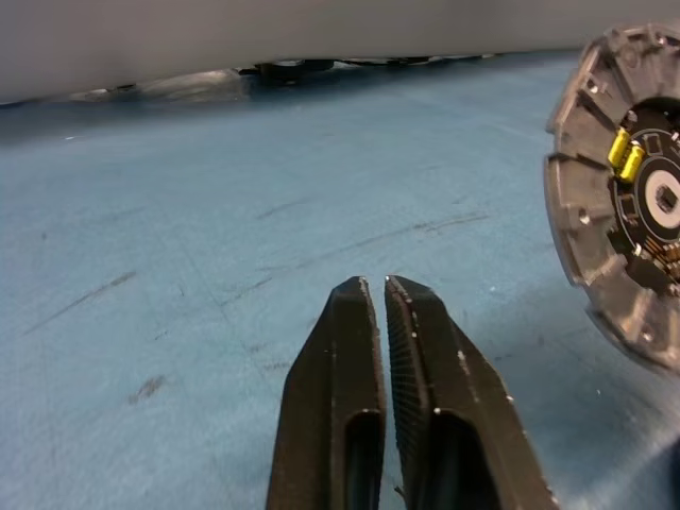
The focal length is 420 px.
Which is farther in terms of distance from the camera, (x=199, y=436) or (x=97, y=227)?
(x=97, y=227)

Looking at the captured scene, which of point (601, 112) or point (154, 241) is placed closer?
point (601, 112)

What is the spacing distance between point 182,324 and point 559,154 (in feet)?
0.47

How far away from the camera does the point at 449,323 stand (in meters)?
0.08

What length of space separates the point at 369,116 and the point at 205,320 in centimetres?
30.0

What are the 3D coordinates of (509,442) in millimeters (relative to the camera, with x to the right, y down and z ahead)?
(25, 27, 61)

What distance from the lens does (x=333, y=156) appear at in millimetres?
320

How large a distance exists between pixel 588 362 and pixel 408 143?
0.24 m

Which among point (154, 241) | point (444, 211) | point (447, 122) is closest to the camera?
point (154, 241)

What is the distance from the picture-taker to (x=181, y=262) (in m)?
0.20

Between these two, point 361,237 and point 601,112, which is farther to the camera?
point 361,237

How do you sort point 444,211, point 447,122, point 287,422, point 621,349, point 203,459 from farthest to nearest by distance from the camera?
point 447,122 > point 444,211 > point 203,459 > point 621,349 > point 287,422

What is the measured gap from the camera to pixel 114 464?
120 millimetres

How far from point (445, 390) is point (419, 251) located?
0.501ft

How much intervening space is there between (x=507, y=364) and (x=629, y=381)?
0.141 feet

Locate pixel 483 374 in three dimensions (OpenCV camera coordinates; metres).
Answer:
(0.024, 0.020, 0.071)

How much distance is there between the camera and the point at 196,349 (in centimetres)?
15.8

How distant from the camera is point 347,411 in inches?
2.46

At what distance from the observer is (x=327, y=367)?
7.1cm

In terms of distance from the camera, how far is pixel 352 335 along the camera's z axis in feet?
0.25

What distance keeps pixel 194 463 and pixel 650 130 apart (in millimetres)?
166

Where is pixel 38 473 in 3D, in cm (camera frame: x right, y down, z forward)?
(-8.7, 6.1, 11.8)

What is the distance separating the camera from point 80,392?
0.14 metres
